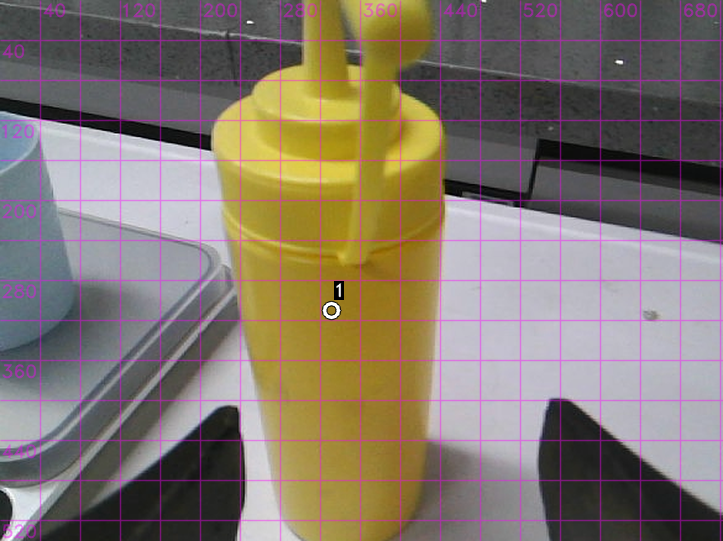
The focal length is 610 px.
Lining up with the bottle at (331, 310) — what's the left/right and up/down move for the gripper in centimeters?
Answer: 1.9 centimeters left, then 0.8 centimeters up.
